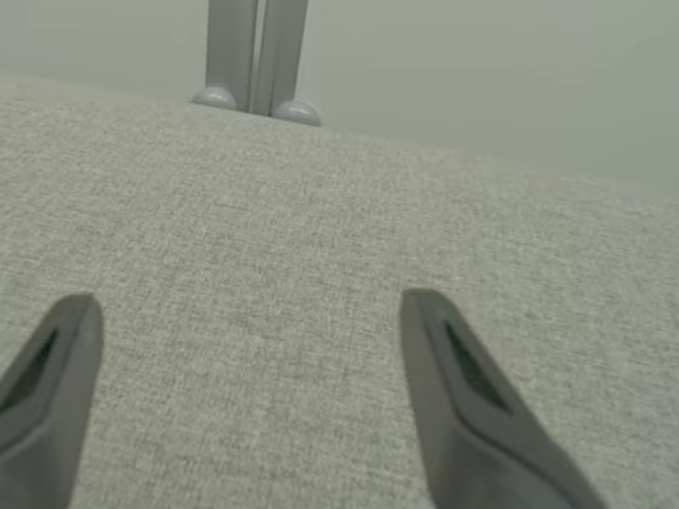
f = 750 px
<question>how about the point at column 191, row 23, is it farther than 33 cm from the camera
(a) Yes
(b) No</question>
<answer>a</answer>
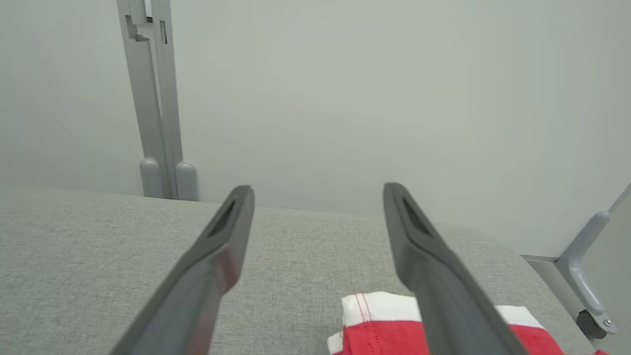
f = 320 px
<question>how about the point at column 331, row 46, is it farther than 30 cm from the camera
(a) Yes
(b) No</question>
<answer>a</answer>
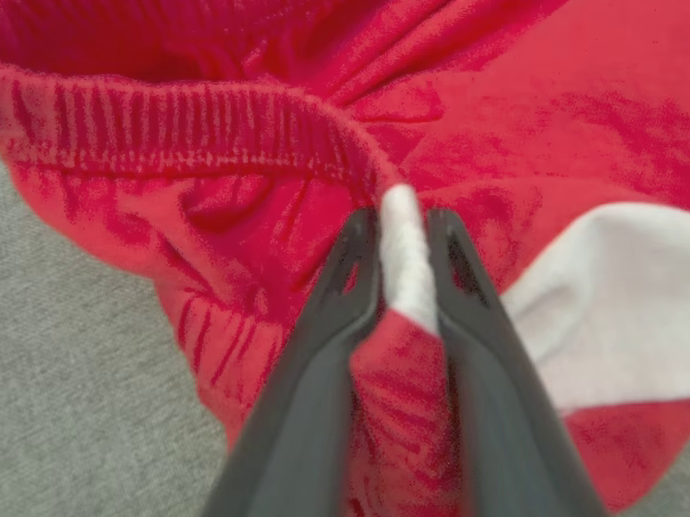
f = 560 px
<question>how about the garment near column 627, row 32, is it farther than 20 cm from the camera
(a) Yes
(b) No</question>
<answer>b</answer>
